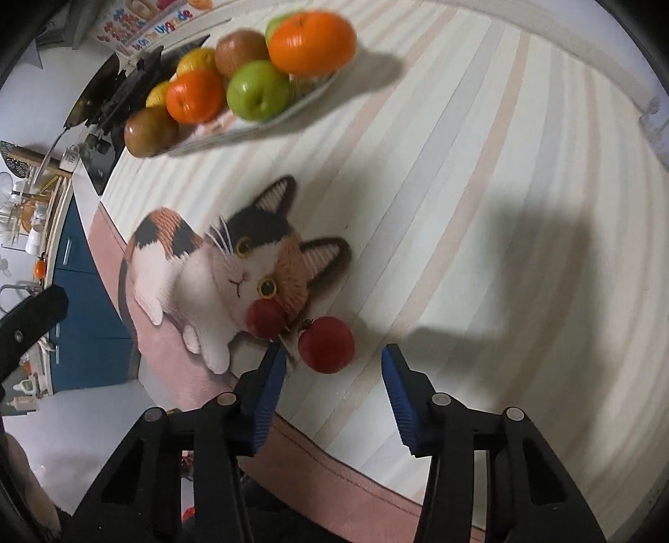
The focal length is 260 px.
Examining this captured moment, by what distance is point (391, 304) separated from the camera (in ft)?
0.494

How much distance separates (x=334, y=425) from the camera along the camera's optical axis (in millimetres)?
153

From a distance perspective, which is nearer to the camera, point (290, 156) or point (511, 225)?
point (511, 225)

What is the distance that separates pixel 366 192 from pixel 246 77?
0.130 m

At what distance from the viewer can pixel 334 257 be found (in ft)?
0.539

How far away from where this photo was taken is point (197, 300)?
20.0cm

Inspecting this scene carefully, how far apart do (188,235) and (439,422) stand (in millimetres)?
240

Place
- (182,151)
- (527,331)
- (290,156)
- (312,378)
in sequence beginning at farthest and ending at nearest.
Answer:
1. (182,151)
2. (290,156)
3. (312,378)
4. (527,331)

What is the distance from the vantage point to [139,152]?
19.5 cm

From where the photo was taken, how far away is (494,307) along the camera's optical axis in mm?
130

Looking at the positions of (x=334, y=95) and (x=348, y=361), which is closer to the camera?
(x=348, y=361)

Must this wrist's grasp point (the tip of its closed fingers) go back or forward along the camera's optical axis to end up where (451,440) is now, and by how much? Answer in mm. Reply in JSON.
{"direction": "back", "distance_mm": 73}

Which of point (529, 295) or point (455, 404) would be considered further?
point (529, 295)

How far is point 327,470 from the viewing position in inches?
5.92

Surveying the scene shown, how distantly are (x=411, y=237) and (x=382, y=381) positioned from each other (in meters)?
0.089

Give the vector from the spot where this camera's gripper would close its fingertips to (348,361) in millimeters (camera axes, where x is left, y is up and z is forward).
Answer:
(-8, -7, 12)

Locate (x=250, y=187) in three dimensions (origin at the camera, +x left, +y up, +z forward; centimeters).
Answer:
(6.7, 7.9, 19.3)

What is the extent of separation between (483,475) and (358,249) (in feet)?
0.588

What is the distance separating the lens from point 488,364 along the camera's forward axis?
5.02 inches

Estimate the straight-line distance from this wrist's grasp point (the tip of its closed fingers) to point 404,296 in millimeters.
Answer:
54

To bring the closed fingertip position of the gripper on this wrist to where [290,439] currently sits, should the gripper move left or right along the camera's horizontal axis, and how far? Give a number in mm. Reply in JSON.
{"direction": "left", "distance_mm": 32}

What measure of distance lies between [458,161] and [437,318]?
0.104 metres

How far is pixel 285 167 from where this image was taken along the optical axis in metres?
0.184

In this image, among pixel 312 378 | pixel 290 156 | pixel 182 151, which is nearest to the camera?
pixel 312 378

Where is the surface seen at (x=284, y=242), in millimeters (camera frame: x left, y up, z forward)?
(34, 29, 177)

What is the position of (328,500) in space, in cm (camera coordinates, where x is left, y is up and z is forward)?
(0.3, -16.6, 14.7)

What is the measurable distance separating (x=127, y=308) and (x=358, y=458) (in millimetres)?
301
